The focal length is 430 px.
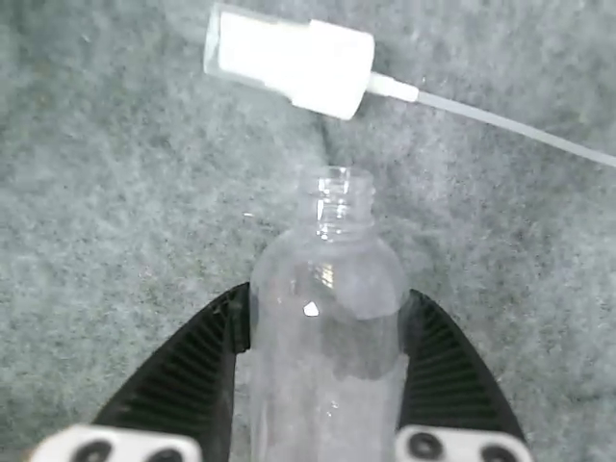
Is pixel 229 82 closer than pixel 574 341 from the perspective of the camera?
Yes

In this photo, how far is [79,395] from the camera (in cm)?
14.8

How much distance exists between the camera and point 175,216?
0.447 ft

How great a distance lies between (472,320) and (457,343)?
54 millimetres

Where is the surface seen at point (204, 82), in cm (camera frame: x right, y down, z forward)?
(-3.3, -4.4, 12.8)

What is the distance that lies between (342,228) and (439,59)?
6.0 cm

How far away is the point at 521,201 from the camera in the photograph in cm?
14.7

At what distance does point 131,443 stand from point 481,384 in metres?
0.069

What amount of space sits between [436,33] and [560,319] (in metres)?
0.109

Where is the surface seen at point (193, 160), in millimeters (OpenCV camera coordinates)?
(-38, -22, 133)

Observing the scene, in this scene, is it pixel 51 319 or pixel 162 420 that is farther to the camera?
pixel 51 319

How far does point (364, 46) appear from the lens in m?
0.118

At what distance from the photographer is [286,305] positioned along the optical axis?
12.7 centimetres

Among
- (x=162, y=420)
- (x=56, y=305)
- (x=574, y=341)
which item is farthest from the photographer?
(x=574, y=341)

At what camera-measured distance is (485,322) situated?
6.15 inches

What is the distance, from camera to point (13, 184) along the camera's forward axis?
130 mm

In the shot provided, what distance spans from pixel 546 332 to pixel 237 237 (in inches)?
4.59

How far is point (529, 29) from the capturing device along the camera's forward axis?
0.433 feet

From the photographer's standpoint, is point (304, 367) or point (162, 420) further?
point (304, 367)

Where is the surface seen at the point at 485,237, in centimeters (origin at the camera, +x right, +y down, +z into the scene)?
(5.7, 0.2, 14.9)

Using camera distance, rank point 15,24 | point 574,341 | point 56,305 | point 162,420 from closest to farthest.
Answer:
1. point 162,420
2. point 15,24
3. point 56,305
4. point 574,341

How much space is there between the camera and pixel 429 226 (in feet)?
0.480

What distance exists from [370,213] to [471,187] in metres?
0.036
